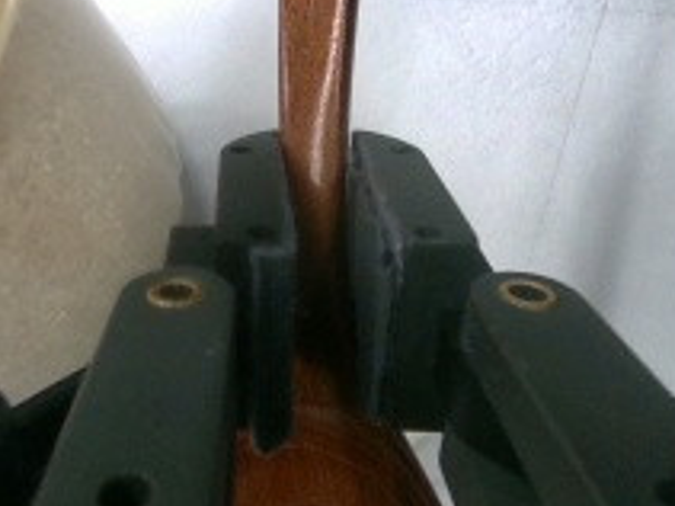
Input: Give an estimate of the distance between the brown wooden spoon at x=321, y=113 and the spot at pixel x=315, y=344. [cm] Answer in JSON.
Output: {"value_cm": 3.4}
Input: i need the depth for the spot at pixel x=462, y=443
[cm] Answer in JSON.
Output: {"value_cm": 8.6}
Input: Can you tell me whether the spot at pixel x=161, y=344 or the spot at pixel x=657, y=363 is closer to the camera? Answer in JSON.
Output: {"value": "spot at pixel x=161, y=344"}
